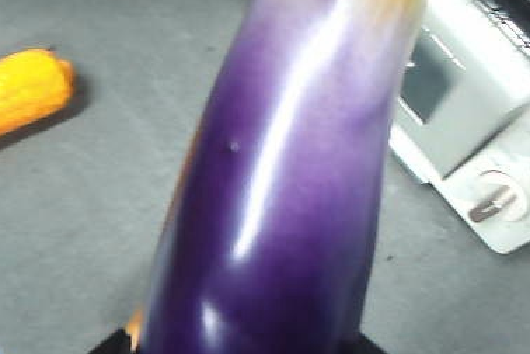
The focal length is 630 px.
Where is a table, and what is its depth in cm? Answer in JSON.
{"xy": [94, 200], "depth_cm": 45.0}
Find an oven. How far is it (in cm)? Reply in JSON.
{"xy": [499, 72], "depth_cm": 34.8}
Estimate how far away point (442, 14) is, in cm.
35.9
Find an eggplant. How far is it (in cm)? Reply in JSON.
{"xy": [282, 226], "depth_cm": 9.2}
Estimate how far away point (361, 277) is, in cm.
10.0
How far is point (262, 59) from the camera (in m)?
0.10
